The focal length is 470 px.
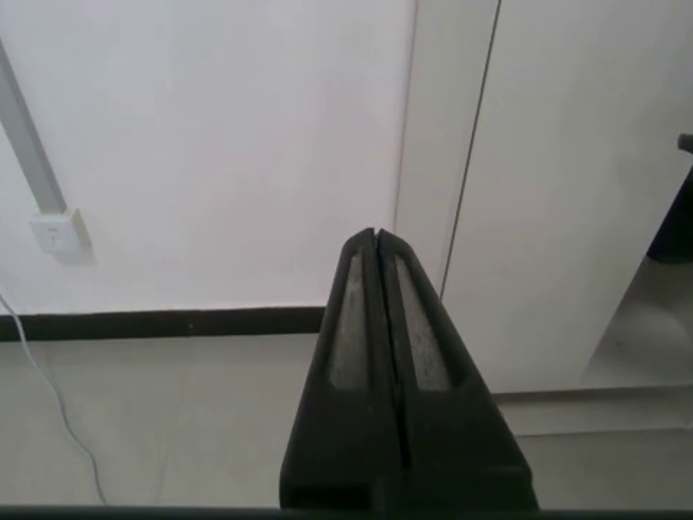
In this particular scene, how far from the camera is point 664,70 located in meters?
0.375

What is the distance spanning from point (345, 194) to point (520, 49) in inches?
13.77

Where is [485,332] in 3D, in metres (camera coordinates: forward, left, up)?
(0.541, -0.159, -0.084)

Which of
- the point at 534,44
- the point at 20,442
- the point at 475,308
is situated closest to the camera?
the point at 534,44

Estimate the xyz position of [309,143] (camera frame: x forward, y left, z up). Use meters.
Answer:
(0.622, 0.050, 0.154)

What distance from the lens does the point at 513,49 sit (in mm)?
349

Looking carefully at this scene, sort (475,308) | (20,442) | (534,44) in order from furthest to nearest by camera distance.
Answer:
(20,442) → (475,308) → (534,44)

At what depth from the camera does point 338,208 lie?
680mm

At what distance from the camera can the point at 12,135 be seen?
1.828ft

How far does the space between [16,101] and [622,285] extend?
732 mm

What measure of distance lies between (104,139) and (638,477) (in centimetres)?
87.1

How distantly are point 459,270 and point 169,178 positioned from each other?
1.322ft

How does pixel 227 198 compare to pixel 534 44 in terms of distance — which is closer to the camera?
pixel 534 44

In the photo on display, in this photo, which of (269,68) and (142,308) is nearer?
(269,68)

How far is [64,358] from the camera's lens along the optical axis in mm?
735

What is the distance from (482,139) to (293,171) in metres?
0.314

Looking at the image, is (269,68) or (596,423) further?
(596,423)

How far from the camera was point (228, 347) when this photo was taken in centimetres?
77.0

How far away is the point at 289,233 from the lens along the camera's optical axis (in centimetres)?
69.2

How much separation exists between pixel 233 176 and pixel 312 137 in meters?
0.121

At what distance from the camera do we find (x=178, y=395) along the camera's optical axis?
0.708 m

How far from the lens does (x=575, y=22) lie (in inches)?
13.55

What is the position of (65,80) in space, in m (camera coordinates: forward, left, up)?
(0.547, 0.335, 0.214)
